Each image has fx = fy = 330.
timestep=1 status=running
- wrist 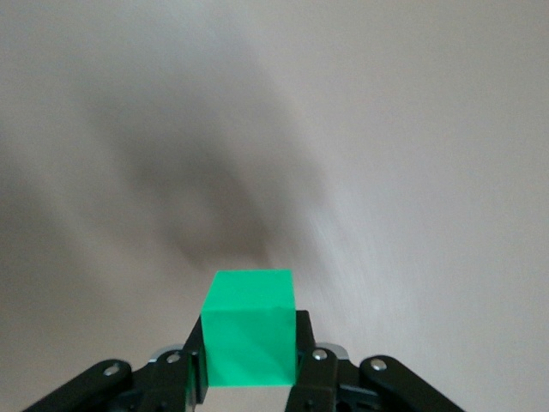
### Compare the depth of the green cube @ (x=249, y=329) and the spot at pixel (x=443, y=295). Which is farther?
spot at pixel (x=443, y=295)

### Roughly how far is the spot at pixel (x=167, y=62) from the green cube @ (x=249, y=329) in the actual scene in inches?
7.0

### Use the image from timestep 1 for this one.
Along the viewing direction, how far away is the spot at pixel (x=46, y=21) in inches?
8.5

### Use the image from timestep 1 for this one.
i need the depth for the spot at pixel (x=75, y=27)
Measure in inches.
8.5

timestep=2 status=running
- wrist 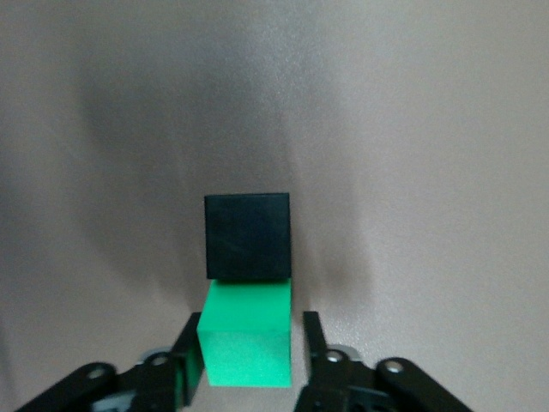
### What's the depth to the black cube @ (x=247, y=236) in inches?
5.1

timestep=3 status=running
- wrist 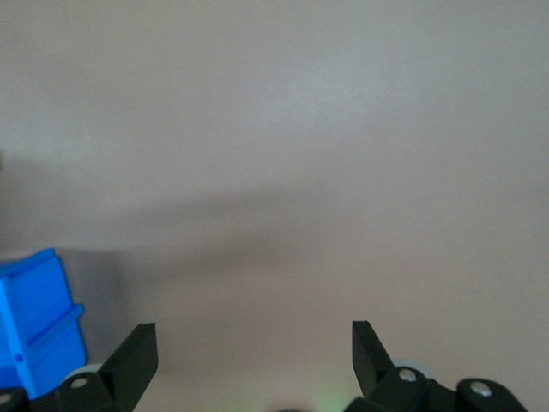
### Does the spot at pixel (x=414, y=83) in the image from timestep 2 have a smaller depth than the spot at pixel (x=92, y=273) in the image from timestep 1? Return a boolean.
True

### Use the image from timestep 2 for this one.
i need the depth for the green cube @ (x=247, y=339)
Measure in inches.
4.9

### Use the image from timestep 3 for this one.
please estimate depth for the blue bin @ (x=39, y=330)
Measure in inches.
20.9

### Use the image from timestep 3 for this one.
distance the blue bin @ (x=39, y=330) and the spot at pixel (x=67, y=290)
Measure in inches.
3.7

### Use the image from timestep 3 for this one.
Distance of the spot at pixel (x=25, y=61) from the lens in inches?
21.4

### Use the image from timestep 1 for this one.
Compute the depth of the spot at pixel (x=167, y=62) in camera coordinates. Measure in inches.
8.5

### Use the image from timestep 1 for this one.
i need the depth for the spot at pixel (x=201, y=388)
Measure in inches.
4.9

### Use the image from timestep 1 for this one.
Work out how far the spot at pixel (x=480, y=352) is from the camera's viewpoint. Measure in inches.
8.8

